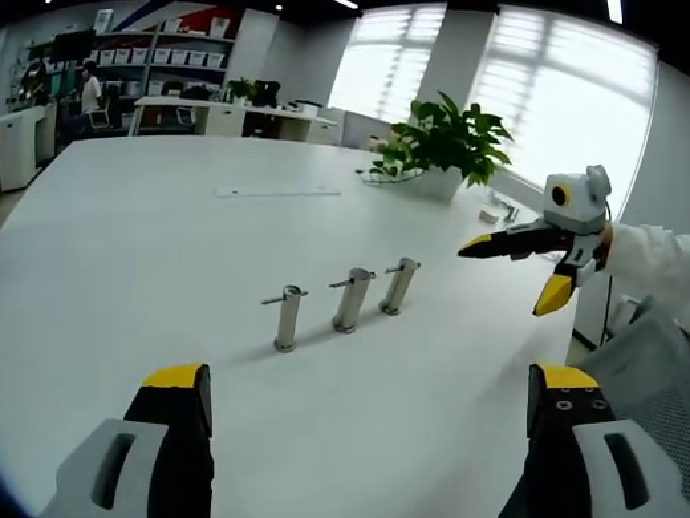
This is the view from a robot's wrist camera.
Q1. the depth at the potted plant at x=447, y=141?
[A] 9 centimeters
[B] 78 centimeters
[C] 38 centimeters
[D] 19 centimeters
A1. [B]

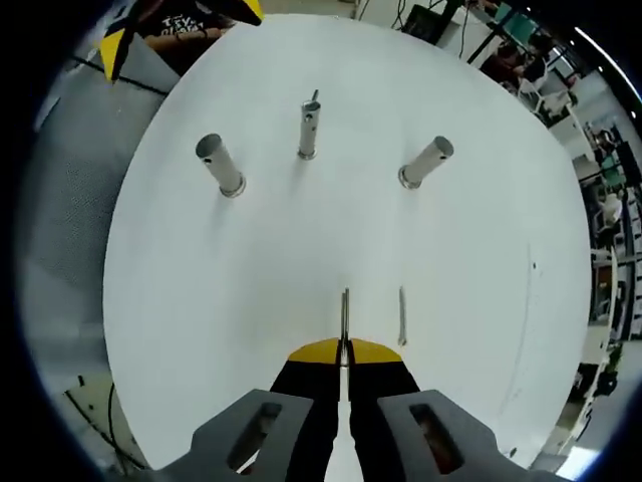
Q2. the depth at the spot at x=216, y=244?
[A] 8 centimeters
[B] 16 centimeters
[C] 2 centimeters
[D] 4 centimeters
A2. [B]

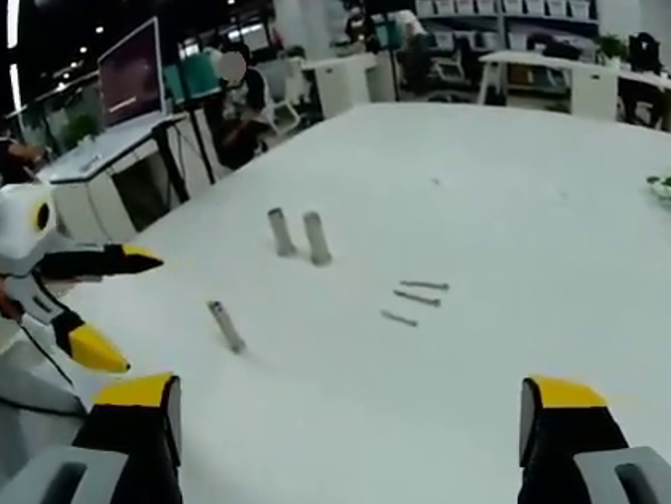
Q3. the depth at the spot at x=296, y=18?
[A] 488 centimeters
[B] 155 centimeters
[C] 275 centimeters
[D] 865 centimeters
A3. [A]

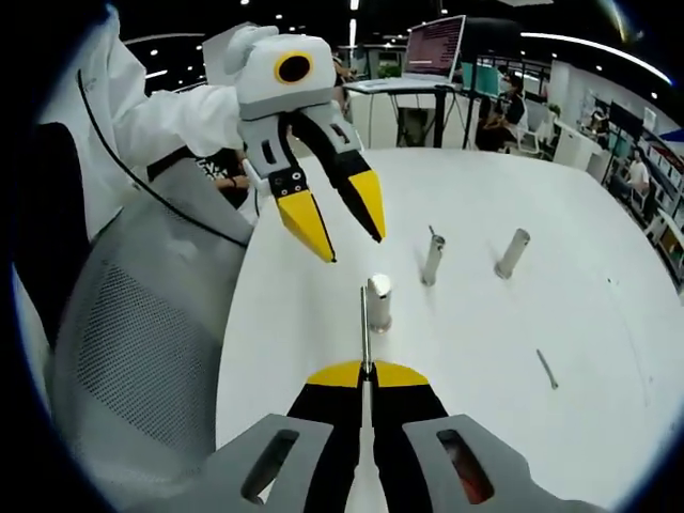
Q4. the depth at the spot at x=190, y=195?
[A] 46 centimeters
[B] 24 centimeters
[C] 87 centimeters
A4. [B]

